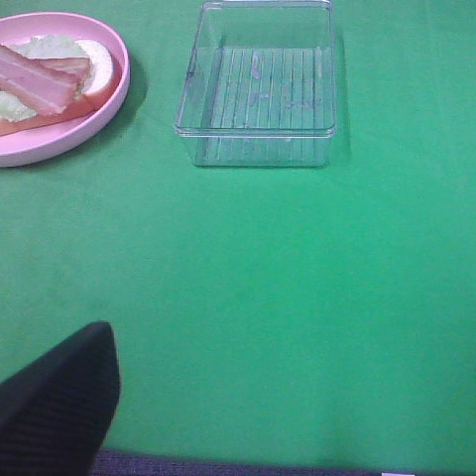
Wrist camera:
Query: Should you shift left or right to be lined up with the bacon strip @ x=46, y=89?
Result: left
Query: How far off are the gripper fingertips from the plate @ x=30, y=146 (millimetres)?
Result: about 390 mm
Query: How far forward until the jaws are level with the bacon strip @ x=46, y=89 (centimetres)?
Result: about 37.9 cm
